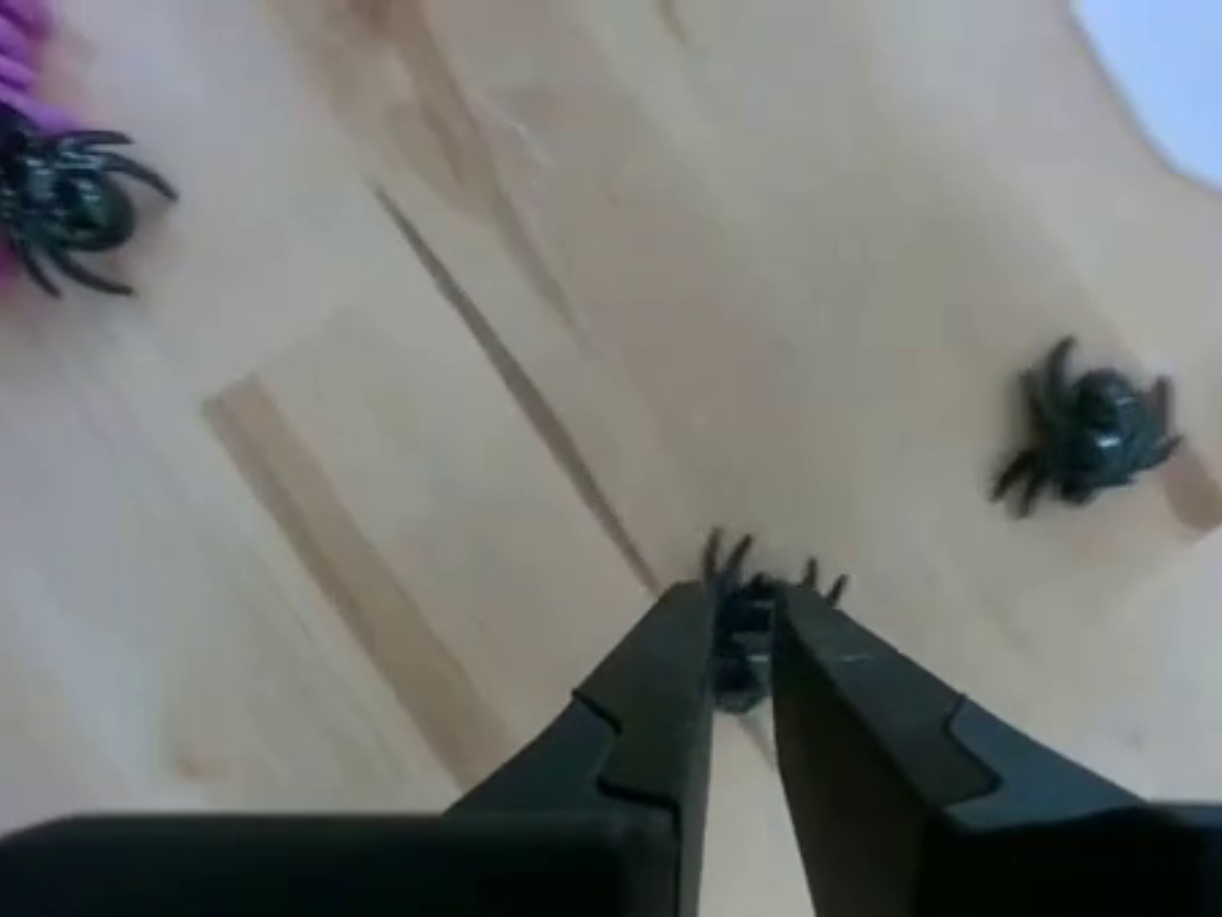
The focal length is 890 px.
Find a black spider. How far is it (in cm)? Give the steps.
Position in the image: (55, 205)
Edge pixels: (19, 261), (80, 130)
Size in pixels = √((80 - 19)² + (261 - 130)²) = 145 px
Actual size ≈ 2.2 cm
Depth = focal length × actual size / size in pixels = 890 × 2.2 / 145 = 13.5 cm
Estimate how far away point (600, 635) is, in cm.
14.4
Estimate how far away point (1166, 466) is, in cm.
14.5
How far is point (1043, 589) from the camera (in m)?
0.145
